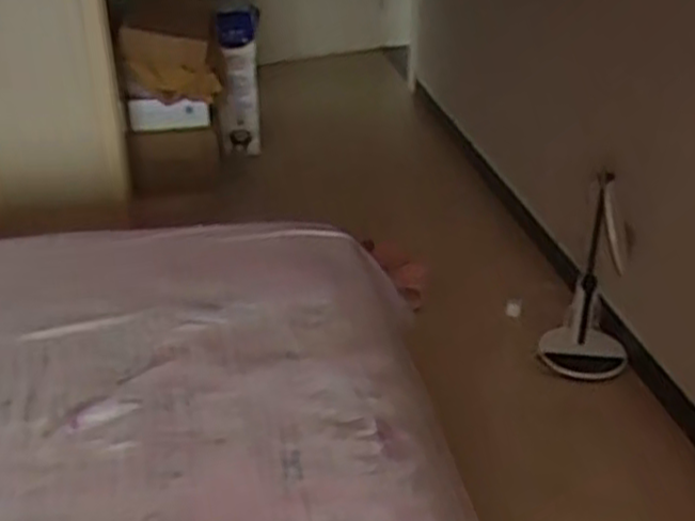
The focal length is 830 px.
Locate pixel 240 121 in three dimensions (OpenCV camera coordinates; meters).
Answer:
(-0.350, -0.457, 2.725)

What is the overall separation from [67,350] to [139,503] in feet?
1.09

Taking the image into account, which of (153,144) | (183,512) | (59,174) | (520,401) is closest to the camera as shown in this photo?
(183,512)

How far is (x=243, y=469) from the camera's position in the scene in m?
1.00

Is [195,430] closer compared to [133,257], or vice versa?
[195,430]

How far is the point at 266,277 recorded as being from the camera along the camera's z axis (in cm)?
139.6

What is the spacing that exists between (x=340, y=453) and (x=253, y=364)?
7.86 inches

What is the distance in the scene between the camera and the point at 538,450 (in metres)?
1.68

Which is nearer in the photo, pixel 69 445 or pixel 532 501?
pixel 69 445

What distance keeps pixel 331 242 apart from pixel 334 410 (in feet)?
1.74

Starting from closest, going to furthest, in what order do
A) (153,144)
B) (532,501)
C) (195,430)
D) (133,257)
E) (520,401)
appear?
(195,430)
(133,257)
(532,501)
(520,401)
(153,144)

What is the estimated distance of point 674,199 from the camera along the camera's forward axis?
5.848 ft

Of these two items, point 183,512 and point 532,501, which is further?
point 532,501

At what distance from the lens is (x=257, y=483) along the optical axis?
0.97 meters

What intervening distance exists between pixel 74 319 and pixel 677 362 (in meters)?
1.23

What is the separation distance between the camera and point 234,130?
2.66 m

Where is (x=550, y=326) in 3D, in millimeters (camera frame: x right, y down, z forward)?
(477, 155, 1989)

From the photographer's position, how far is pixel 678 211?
70.71 inches

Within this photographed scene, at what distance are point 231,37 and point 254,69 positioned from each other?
199 millimetres

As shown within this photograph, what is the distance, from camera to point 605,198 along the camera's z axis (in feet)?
5.64

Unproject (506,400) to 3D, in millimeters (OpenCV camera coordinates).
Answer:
(335, 296, 1777)

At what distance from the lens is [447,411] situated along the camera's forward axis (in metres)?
1.73

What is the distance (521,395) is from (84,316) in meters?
0.97
